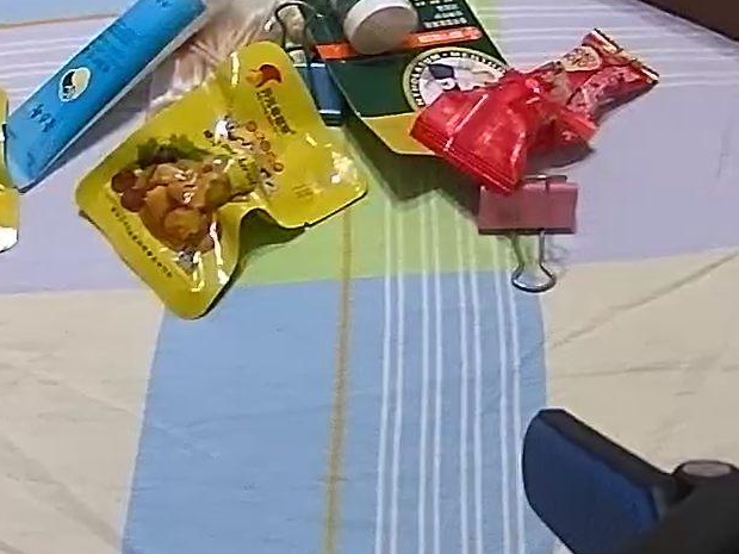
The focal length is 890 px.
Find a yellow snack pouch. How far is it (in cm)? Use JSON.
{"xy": [243, 145], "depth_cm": 36.8}
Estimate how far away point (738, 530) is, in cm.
7.7
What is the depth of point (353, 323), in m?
0.33
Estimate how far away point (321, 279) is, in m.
0.35
